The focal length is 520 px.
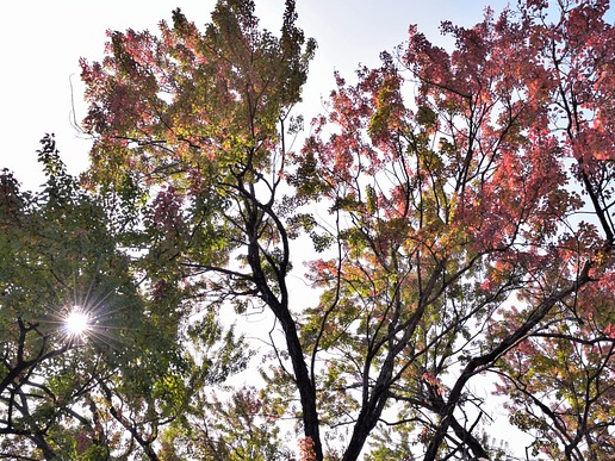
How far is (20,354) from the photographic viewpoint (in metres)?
6.93

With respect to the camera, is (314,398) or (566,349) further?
(566,349)

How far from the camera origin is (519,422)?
9.89m

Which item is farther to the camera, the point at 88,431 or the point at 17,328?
the point at 88,431

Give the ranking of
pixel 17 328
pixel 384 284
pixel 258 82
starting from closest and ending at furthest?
1. pixel 17 328
2. pixel 258 82
3. pixel 384 284

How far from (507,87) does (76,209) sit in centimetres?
663

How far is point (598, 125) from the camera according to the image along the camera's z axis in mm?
6836

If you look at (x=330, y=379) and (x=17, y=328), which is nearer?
(x=17, y=328)

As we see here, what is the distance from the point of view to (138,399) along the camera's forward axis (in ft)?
27.5

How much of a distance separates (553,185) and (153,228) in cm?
555

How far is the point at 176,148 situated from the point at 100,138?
1281 millimetres

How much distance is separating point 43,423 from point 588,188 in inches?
322

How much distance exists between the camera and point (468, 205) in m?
8.34

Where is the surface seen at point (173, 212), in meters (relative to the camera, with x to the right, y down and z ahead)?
(-1.77, -0.24, 6.84)

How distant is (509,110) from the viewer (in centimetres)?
822

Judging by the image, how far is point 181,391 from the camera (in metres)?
7.26

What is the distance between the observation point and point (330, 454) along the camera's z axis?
43.7 feet

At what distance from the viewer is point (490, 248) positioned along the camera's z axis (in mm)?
7825

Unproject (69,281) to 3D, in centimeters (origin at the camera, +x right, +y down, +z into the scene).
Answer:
(-286, 62, 630)

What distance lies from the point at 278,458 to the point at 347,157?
539cm

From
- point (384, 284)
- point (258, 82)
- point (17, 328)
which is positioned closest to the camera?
point (17, 328)

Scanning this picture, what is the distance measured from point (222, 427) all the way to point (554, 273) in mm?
9073

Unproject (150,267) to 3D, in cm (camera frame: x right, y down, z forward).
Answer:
(-203, 48, 674)
